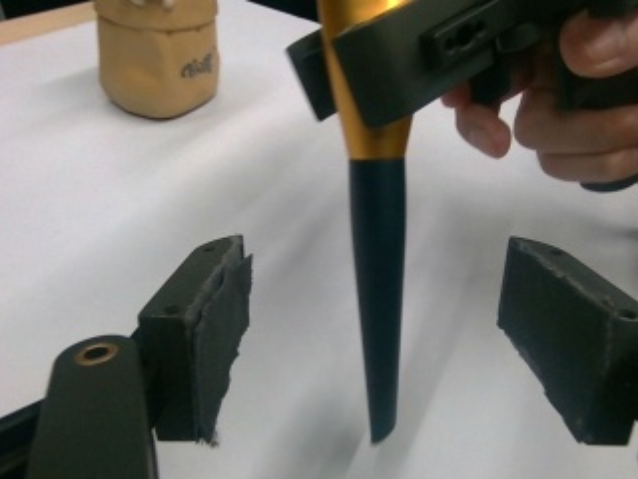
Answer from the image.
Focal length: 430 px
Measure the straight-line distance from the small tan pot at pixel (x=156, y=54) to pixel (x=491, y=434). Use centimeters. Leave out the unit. 28.1
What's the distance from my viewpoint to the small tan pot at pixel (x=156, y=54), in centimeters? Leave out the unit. 27.7
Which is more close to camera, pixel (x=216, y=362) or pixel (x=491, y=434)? pixel (x=216, y=362)
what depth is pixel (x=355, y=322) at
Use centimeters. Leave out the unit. 20.5
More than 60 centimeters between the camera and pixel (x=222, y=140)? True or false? false
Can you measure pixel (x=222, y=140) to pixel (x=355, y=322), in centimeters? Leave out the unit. 16.3
